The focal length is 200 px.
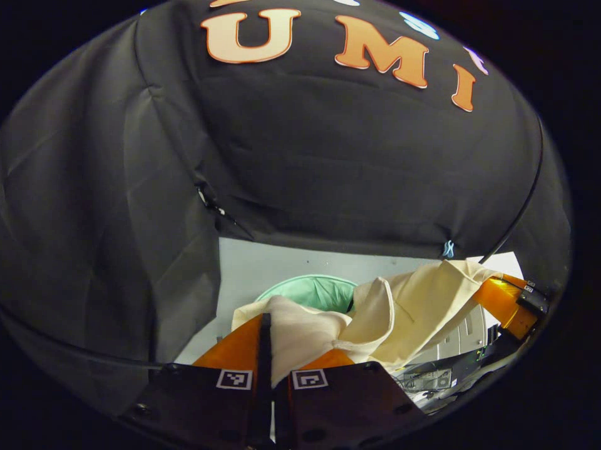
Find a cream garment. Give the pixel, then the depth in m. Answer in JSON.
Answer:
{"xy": [410, 312], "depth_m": 0.160}

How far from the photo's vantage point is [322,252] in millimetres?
1251

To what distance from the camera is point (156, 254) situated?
0.644 meters

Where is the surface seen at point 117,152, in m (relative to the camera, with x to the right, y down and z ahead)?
(-0.620, -0.299, 0.429)

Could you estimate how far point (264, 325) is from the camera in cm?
10.5

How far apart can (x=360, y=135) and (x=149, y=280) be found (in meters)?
1.061

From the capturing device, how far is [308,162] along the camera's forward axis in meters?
0.804

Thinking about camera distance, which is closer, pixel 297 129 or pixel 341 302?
pixel 341 302

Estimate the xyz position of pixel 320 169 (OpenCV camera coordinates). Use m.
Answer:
(0.092, -0.271, 0.827)

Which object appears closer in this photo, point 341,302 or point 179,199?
point 341,302

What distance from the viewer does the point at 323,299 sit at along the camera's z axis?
633 mm

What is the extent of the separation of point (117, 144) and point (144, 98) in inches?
10.52

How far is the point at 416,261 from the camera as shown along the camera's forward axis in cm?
130.0

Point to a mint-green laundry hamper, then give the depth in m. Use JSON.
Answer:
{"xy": [312, 290], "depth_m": 0.624}

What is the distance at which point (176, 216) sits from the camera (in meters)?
0.754

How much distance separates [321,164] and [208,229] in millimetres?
684

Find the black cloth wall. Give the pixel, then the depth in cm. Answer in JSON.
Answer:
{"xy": [347, 163], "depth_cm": 79.8}

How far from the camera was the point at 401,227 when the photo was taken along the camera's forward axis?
3.644 ft

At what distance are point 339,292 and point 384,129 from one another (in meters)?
0.701

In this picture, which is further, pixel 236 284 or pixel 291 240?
pixel 291 240
